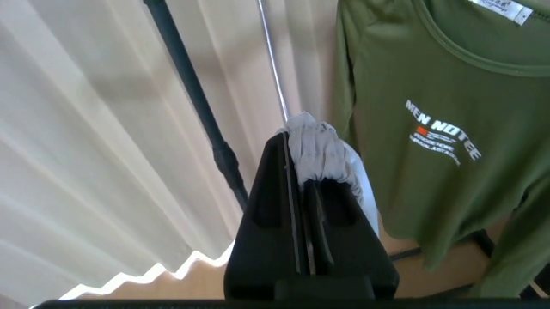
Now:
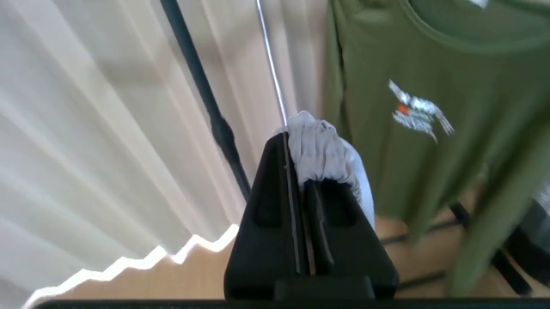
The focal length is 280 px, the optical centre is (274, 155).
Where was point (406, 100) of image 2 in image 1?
[425, 121]
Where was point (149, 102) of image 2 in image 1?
[146, 118]
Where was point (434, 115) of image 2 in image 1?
[456, 137]
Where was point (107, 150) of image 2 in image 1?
[103, 167]
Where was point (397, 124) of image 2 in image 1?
[414, 145]
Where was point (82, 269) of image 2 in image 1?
[80, 285]
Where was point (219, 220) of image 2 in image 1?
[221, 237]
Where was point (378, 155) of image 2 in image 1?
[391, 175]
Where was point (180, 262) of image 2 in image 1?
[181, 277]
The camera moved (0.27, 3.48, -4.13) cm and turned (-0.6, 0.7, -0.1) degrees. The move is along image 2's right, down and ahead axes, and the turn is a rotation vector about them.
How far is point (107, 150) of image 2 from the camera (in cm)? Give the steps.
In image 1: (103, 167)
Lens distortion: small
Corrected for the turn = (103, 167) rotated by (0.6, -0.7, 0.1) degrees = (98, 164)
Shift in y = 164 - 150 = 14 px
Pixels from centre = 164 - 155 = 9 px
Depth = (focal length * move down - pixels from centre * move ahead) / shift = (280 * 3.48 - 9 * (-4.13)) / 14 = (974.4 - (-37.17)) / 14 = 1011.57 / 14 = 72.3 cm
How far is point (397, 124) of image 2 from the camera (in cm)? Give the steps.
In image 1: (414, 145)
Lens distortion: small
Corrected for the turn = (414, 145) rotated by (0.6, -0.7, 0.1) degrees = (410, 142)
Shift in y = 142 - 124 = 18 px
Pixels from centre = 142 - 155 = -13 px
Depth = (focal length * move down - pixels from centre * move ahead) / shift = (280 * 3.48 - (-13) * (-4.13)) / 18 = (974.4 - 53.69) / 18 = 920.71 / 18 = 51.2 cm
